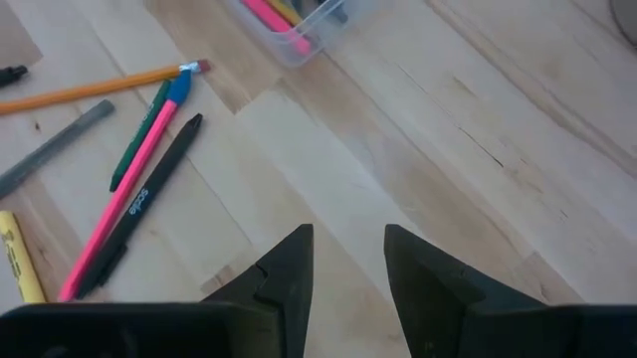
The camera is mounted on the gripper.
Centering the tool tip on the black pen at pixel (111, 253) calls for a sideways translation of 15 centimeters to the left.
To face the yellow highlighter at pixel (23, 268) head-on, the arm should shift in its camera frame down.
Judging by eye, the grey pen at pixel (18, 173) is 24 centimeters from the camera.
Relative to the gripper's fingertips, the thin green pencil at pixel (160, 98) is positioned 13 centimeters to the left, 3 centimeters up and 14 centimeters forward.
The depth at the pink pen at pixel (271, 16) is 23 centimeters.
I need to move sideways to line up with the pink pen at pixel (271, 16), and the move is 5 centimeters to the left.
For the fingertips to be even with the black pen at pixel (111, 253), the arm must advance 9 centimeters.
In the pointing direction, the distance still to close between the jaws and the yellow highlighter at pixel (23, 268) is 8 centimeters.
